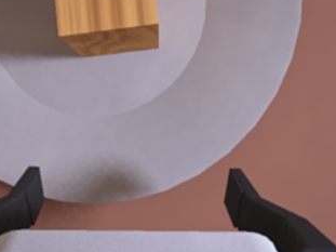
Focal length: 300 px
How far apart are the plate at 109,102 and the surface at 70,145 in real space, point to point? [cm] around 3.8 centimetres
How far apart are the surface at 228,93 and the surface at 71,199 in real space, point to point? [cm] around 11.8 centimetres
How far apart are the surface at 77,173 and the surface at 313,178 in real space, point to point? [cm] around 15.1 centimetres
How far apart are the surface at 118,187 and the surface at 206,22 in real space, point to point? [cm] around 12.0 centimetres
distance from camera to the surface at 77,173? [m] around 0.184 metres
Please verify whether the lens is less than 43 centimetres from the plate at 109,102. yes
